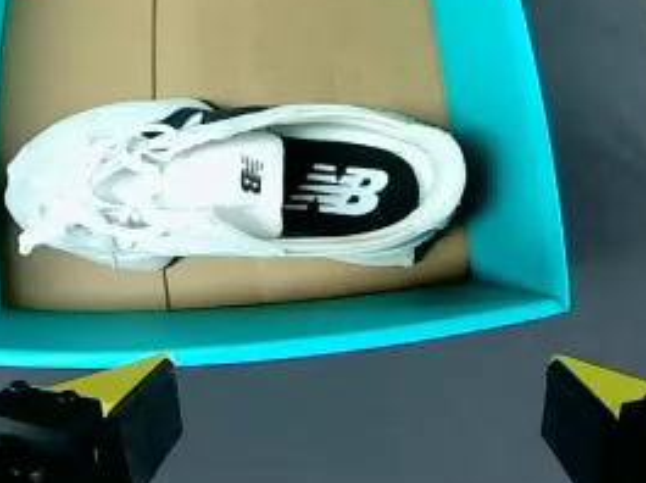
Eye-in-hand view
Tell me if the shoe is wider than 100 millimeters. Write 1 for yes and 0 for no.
0
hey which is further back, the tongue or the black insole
the black insole
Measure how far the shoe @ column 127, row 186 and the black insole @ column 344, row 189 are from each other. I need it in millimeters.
around 125 millimeters
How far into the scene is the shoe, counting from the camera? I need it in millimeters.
around 256 millimeters
